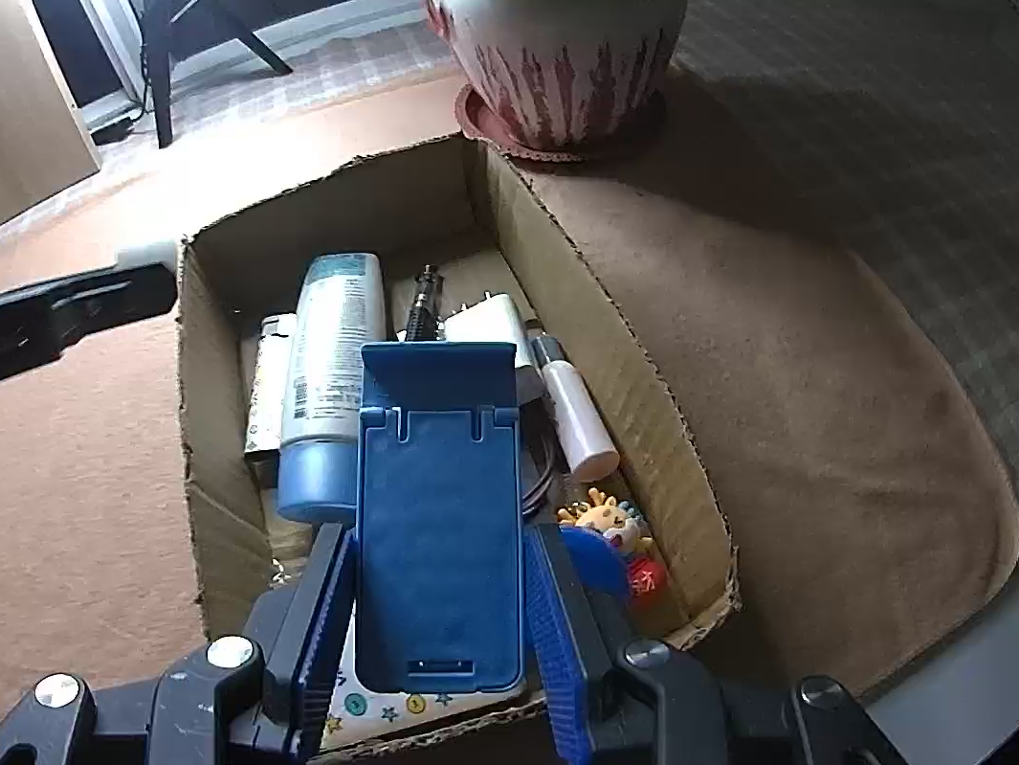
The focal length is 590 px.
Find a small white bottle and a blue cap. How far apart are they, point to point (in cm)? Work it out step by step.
Small white bottle: at (590, 452), depth ≈ 22.2 cm
Blue cap: at (320, 469), depth ≈ 23.5 cm
Difference in the image plane ≈ 10.7 cm
Depth difference = 23.5 - 22.2 = 1.3 cm
Total distance = √(difference in the image plane² + depth difference²) = √(10.7² + 1.3²) = 10.8 cm
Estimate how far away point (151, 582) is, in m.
0.253
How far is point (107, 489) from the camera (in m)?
0.286
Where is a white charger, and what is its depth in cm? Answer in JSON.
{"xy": [495, 318], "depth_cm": 25.6}
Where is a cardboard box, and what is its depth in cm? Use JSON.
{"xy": [453, 206], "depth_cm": 32.1}
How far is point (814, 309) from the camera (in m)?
0.272
